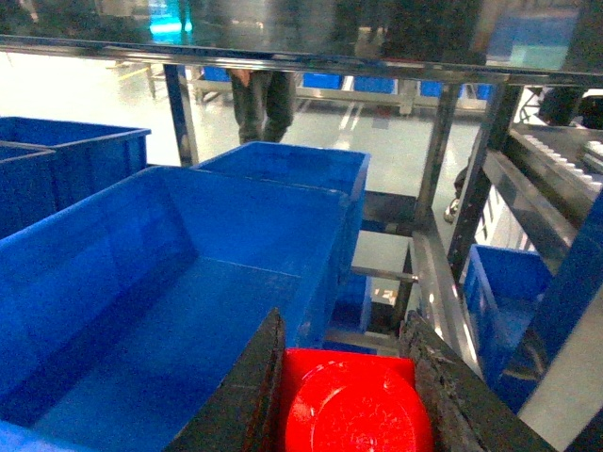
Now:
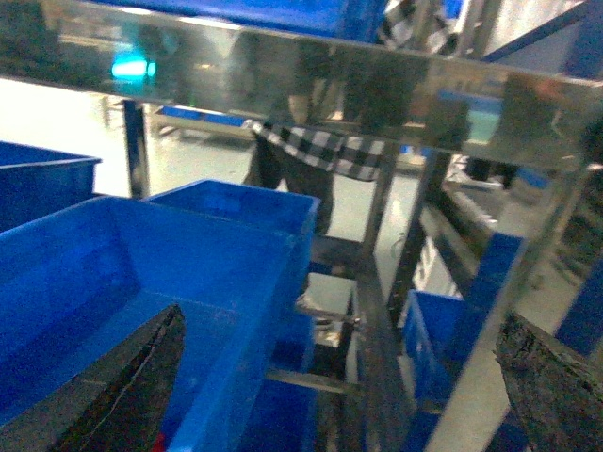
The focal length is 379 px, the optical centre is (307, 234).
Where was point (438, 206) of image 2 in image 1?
[504, 153]
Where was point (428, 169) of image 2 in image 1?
[490, 114]
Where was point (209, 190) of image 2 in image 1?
[257, 153]
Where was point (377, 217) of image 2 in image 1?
[433, 169]
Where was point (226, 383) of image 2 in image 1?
hidden
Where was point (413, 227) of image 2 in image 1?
[474, 178]
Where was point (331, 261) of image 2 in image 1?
[383, 218]
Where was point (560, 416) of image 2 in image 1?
on the gripper
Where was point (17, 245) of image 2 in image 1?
[81, 219]
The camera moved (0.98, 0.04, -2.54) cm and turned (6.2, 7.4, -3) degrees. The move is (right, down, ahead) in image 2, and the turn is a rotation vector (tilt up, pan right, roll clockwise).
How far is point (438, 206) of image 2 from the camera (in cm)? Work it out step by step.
Match in image 1: (504, 153)
Lens distortion: small
Without the rotation = (504, 153) rotated by (-6.2, -7.4, 3) degrees = (446, 207)
Parallax in x = 446 - 438 = 8 px, too small to triangulate
Depth ~ 93.4 cm
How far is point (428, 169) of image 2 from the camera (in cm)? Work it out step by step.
Match in image 1: (490, 114)
Lens distortion: small
Without the rotation = (490, 114) rotated by (-6.2, -7.4, 3) degrees = (434, 170)
Parallax in x = 434 - 428 = 6 px, too small to triangulate
Depth ~ 89.1 cm
